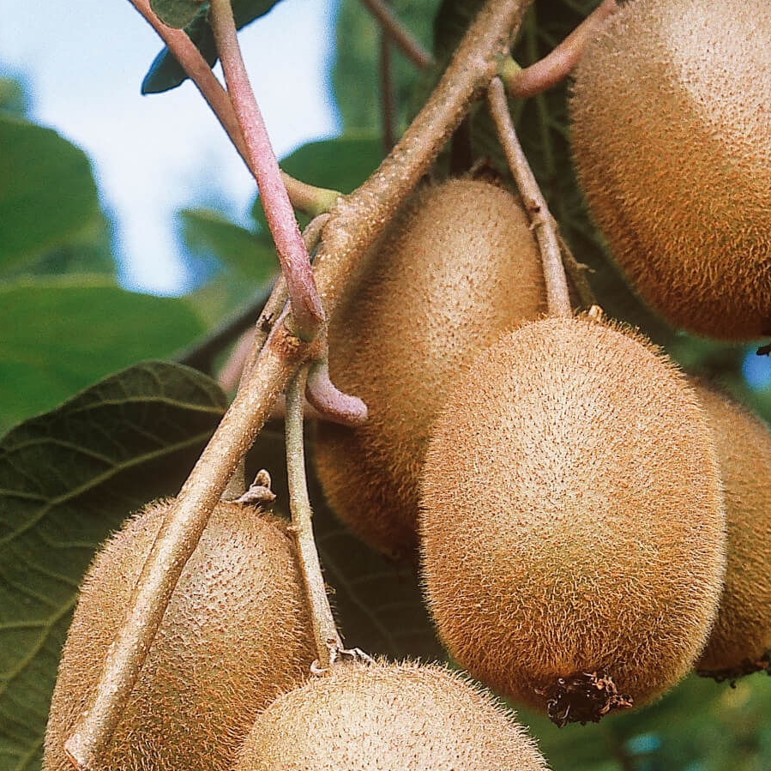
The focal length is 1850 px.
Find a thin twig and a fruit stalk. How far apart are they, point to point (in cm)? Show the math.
Thin twig: pixel (267, 180), depth ~ 30.3 cm
Fruit stalk: pixel (305, 530), depth ~ 29.1 cm
Gap in the image plane ~ 5.7 cm
Depth gap = 30.3 - 29.1 = 1.2 cm
Total distance = sqrt(gap in the image plane**2 + depth gap**2) = sqrt(5.7**2 + 1.2**2) = 5.8 cm
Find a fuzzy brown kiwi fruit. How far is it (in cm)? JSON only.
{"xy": [573, 519], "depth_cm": 27.5}
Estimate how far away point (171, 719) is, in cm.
27.6
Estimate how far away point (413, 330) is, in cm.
31.8
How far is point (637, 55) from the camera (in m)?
0.320
